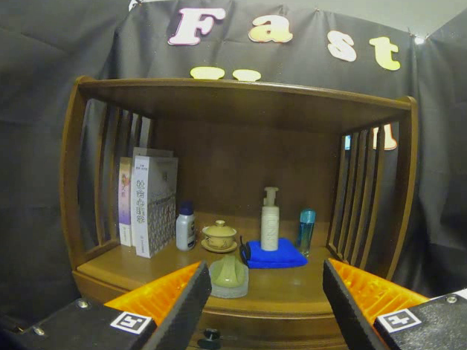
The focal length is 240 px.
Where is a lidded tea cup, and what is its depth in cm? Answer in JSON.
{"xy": [219, 235], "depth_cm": 51.8}
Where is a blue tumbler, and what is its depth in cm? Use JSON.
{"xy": [306, 229], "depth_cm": 55.6}
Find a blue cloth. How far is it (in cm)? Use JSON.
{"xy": [274, 255], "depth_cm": 50.9}
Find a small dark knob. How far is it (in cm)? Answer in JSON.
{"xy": [210, 334], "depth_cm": 29.6}
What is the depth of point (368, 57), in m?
1.13
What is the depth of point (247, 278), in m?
0.39
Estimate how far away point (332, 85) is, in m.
1.10
